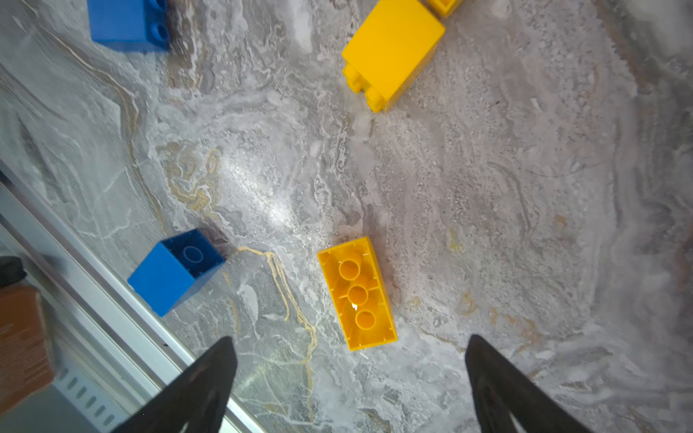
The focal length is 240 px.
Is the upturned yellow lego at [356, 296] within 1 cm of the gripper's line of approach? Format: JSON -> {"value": false}
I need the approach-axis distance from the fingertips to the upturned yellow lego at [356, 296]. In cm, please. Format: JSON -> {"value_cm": 5.2}
